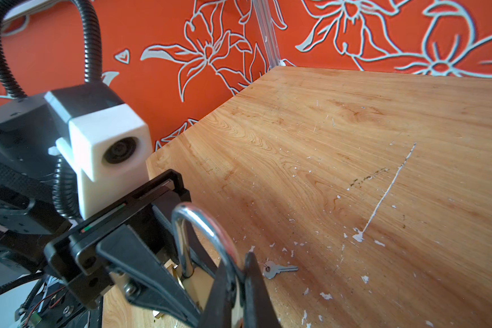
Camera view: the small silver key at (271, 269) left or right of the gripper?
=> Right
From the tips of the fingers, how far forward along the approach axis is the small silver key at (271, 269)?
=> 95 millimeters
